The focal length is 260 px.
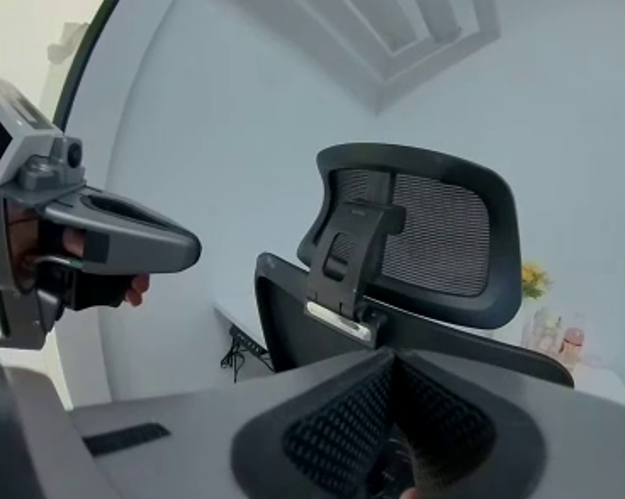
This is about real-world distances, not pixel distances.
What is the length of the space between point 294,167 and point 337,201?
0.56 m

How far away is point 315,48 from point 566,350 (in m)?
1.30

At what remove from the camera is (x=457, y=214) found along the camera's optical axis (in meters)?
0.23

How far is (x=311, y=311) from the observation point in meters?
0.29

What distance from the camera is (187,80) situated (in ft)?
1.93

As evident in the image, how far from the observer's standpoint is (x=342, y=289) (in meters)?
0.25

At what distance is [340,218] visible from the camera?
272 millimetres

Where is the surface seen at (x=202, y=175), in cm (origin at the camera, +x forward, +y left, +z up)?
(69.4, 30.0, 19.0)

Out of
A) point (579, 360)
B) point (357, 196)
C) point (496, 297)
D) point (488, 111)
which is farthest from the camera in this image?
point (488, 111)

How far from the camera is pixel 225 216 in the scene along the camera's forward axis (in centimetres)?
76.8

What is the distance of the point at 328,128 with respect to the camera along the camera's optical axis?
92.0 centimetres

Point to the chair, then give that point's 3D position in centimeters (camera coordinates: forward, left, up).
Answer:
(440,241), at (24.7, -13.4, 0.7)

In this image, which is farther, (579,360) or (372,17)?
(372,17)

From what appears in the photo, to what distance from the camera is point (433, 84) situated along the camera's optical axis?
866mm

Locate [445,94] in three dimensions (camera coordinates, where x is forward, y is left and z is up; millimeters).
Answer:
(832, -504, 643)

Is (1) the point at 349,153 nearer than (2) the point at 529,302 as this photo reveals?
Yes

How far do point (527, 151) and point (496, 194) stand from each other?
74.6cm

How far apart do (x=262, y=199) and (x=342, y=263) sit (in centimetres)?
63.0
